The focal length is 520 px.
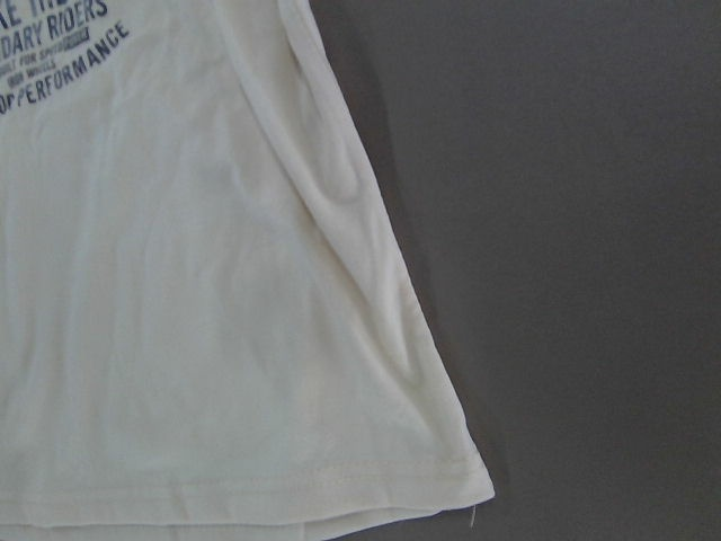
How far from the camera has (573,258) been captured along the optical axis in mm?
197

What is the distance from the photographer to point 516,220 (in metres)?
0.20

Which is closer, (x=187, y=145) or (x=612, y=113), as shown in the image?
(x=612, y=113)

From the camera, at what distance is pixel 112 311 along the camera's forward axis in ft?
0.87

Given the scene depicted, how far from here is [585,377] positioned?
0.20 m

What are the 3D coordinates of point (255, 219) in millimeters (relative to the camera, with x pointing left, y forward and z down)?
(47, 231, -22)

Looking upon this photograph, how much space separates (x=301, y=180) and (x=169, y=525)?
0.19m

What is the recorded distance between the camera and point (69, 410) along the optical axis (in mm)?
279

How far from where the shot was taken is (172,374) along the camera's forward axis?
0.26m

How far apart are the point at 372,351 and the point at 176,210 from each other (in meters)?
0.12

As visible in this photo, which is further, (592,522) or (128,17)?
(128,17)

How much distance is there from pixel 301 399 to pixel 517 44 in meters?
0.17

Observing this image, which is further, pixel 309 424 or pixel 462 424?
pixel 309 424

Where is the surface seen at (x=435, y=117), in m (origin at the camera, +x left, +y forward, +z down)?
(-0.030, 0.210, -0.061)

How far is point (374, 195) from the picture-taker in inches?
8.39

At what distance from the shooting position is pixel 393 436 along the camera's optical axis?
0.710 ft

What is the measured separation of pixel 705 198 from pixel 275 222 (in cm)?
16.4

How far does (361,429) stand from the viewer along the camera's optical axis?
0.725ft

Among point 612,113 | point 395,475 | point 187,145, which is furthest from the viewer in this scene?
point 187,145

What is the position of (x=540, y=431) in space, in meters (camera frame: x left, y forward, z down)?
(-0.070, 0.204, 0.063)

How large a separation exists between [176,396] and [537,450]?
168 millimetres

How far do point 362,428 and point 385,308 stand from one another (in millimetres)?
54

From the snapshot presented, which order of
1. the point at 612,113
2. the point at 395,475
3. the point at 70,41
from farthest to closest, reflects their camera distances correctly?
the point at 70,41, the point at 395,475, the point at 612,113
